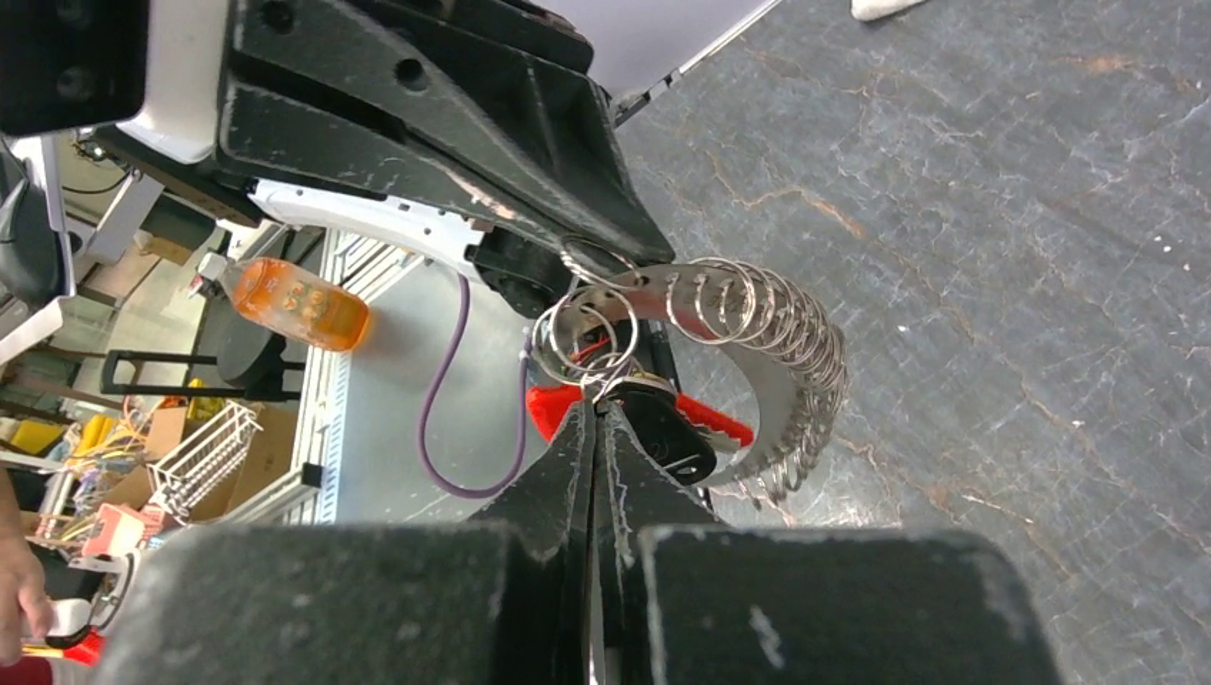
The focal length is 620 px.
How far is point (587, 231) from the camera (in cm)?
16.0
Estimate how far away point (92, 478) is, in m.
2.584
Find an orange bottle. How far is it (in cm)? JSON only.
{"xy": [283, 298], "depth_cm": 75.5}
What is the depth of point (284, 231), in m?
1.246
